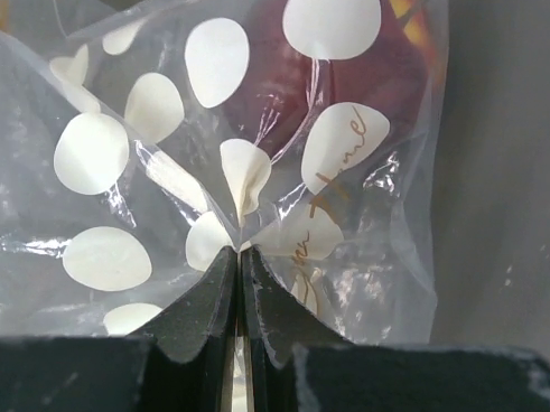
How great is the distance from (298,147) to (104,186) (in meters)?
0.07

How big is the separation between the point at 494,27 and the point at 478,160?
0.180ft

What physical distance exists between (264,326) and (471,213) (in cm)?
13.7

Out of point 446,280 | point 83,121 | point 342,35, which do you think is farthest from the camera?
point 446,280

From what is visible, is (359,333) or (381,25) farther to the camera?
(359,333)

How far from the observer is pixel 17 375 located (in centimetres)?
3.1

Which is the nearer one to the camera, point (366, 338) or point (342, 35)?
point (342, 35)

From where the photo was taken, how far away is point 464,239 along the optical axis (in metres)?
0.19

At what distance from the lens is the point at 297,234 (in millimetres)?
136

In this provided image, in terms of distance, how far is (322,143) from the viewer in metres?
0.13

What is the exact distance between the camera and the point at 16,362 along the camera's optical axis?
3.2 cm

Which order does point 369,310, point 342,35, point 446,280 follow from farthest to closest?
point 446,280
point 369,310
point 342,35

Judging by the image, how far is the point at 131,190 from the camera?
148 millimetres

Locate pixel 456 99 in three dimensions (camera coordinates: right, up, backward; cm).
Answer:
(7.7, 4.6, -18.9)

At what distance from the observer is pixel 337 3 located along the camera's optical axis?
118mm

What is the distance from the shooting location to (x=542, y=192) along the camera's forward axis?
0.582ft

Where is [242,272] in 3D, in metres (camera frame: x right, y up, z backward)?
(-0.009, -0.018, -0.122)

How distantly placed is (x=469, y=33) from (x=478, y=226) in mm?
82

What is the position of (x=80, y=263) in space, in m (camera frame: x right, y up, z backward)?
(-0.073, -0.021, -0.160)

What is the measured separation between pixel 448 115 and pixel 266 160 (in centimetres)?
10.2

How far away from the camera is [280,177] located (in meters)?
0.13

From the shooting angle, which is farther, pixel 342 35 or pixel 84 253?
pixel 84 253

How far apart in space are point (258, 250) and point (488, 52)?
0.427ft
